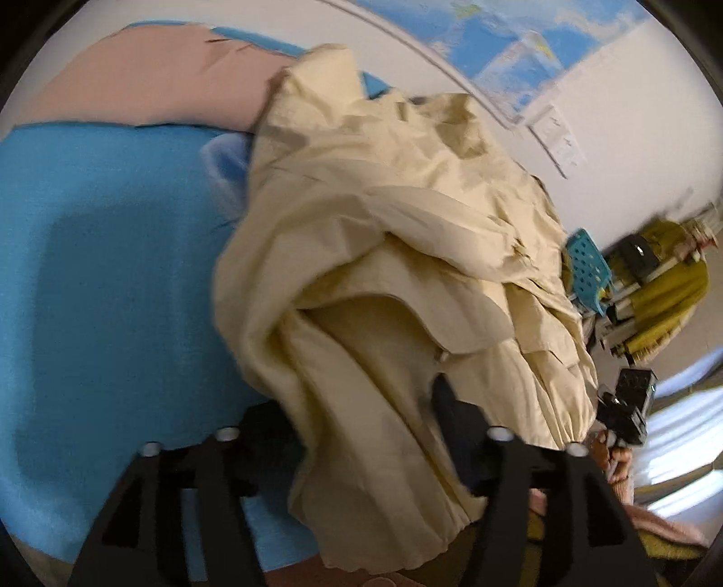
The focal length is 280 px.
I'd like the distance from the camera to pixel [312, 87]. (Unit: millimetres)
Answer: 179mm
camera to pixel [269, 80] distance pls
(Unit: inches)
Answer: 6in
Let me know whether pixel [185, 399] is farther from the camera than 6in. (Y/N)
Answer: N
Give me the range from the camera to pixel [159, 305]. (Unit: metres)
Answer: 0.11m
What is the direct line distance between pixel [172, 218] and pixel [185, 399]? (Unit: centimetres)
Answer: 10cm
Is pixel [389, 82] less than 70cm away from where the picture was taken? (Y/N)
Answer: Y
